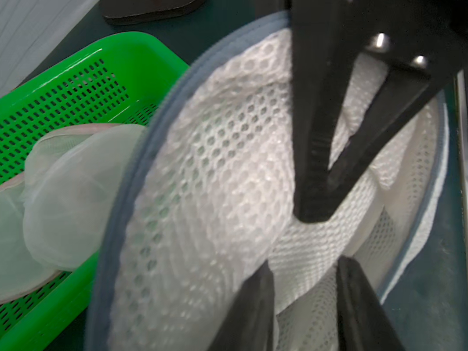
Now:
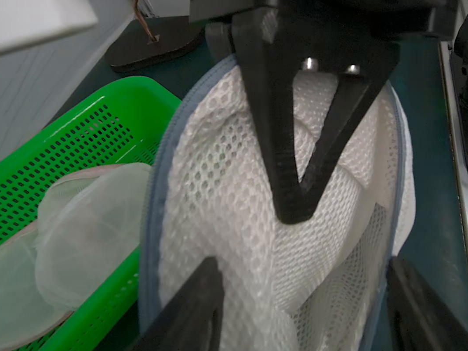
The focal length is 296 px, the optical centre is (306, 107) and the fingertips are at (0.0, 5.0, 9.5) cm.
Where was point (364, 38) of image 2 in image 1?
[443, 27]
